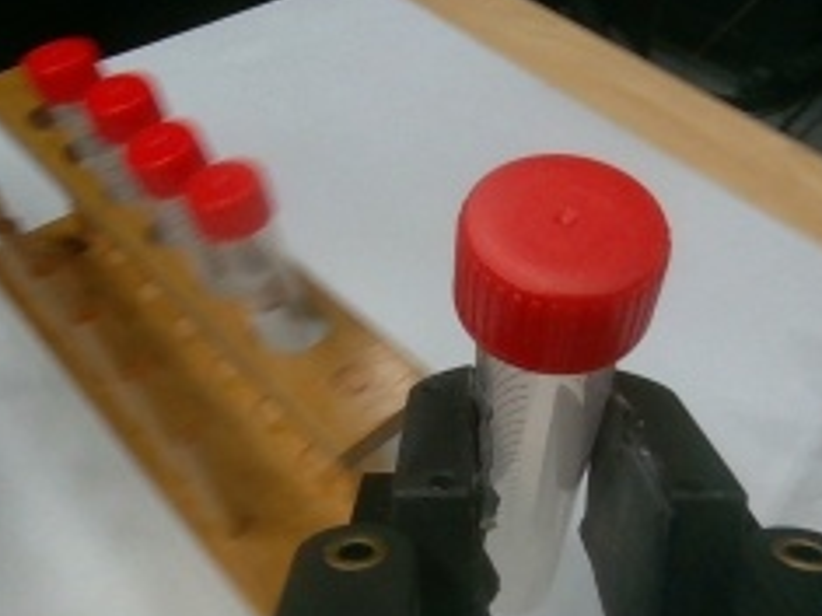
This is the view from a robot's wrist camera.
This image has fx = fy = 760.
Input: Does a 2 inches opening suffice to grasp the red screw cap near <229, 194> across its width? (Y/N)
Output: Y
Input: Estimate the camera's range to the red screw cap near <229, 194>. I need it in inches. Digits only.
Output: 7
